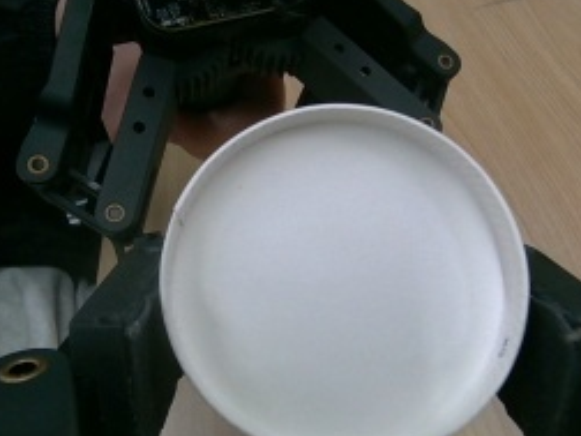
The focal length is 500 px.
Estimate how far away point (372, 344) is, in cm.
7.6
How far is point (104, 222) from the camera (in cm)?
11.8
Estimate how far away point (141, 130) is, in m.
0.126
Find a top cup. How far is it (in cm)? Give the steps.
Position in the image: (344, 275)
Edge pixels: (214, 154), (473, 413)
Span in pixels = sqrt((473 - 214)**2 + (413 - 154)**2) = 366 px
Actual span ~ 5.4 cm
Depth = focal length * actual span / span in pixels = 500 * 5.4 / 366 = 7.4 cm
